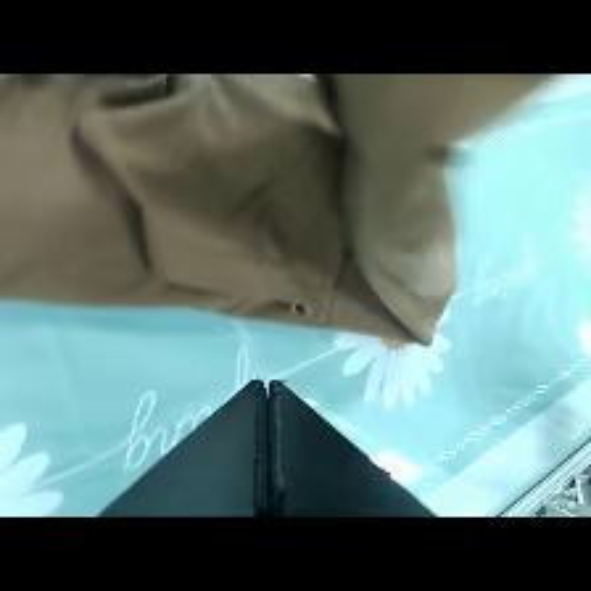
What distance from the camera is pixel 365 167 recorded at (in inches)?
16.66

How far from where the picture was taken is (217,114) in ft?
1.216

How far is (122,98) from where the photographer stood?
0.338 meters

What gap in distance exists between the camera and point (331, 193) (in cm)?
42.0

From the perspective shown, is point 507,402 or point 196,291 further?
point 507,402

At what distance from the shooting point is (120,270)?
33.6 cm

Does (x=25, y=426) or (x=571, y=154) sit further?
(x=571, y=154)

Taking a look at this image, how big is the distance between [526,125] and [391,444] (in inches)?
12.12

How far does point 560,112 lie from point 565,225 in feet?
0.343

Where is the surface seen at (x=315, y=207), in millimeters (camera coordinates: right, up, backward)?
(26, 64, -413)

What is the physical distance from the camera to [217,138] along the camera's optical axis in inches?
14.62

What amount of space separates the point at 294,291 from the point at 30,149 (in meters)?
0.174

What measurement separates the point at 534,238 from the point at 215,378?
336 millimetres

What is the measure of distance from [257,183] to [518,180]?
27.0cm

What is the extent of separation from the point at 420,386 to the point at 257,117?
22.4 centimetres

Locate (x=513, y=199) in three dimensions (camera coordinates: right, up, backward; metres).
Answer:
(0.201, 0.090, -0.537)

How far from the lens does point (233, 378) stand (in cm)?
37.3

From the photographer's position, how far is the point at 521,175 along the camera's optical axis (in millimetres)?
545

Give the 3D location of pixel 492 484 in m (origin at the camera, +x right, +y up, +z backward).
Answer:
(0.173, -0.143, -0.507)

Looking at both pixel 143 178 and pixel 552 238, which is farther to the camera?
pixel 552 238

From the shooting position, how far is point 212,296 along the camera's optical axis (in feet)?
1.204
